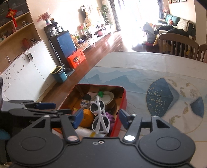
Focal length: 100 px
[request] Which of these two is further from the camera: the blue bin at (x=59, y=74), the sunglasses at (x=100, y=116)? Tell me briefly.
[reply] the blue bin
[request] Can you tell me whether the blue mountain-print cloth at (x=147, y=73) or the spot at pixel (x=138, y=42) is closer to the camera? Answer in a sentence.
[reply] The blue mountain-print cloth at (x=147, y=73) is closer.
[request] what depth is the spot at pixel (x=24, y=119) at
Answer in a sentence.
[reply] I'd estimate 0.10 metres.
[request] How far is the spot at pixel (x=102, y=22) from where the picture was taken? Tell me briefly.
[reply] 3.37 metres, roughly.
